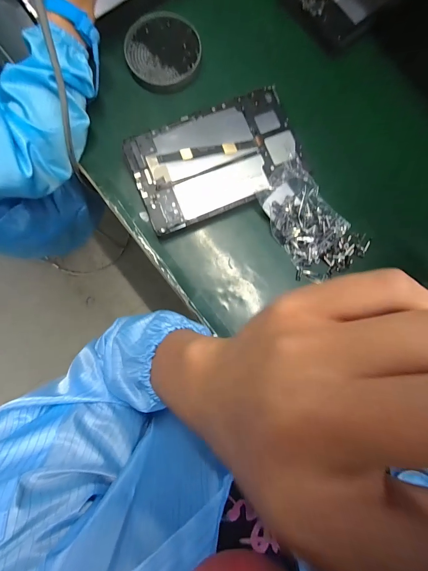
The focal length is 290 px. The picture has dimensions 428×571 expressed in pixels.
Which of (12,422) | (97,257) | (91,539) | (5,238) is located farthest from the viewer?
(97,257)

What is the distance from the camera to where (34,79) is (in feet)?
1.18

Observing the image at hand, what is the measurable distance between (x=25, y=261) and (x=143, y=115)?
984 millimetres

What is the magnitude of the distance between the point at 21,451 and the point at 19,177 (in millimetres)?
336

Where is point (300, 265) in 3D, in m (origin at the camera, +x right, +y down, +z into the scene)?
(0.127, -0.029, 0.420)

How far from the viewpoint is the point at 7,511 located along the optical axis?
16.3 cm

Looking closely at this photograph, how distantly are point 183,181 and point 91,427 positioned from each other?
0.32 metres

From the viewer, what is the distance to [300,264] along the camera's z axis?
420 millimetres

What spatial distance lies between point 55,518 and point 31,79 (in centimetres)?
45.8

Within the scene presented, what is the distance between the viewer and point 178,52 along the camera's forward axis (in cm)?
44.2

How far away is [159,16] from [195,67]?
0.336 ft

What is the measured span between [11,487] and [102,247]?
3.491ft

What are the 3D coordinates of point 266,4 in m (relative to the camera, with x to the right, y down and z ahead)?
(0.094, -0.506, 0.515)

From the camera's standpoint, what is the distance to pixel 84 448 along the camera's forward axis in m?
0.22

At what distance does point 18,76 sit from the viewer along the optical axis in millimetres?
354

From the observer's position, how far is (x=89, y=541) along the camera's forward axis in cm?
16.1

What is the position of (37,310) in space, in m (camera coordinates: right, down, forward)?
(-0.723, 0.103, 1.175)

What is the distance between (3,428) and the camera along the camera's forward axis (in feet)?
0.80

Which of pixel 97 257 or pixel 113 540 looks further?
pixel 97 257

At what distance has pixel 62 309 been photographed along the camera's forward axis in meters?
1.18

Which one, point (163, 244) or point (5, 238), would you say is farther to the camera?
point (5, 238)

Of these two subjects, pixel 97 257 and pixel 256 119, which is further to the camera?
pixel 97 257

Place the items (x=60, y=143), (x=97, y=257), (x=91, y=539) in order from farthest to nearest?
(x=97, y=257)
(x=60, y=143)
(x=91, y=539)
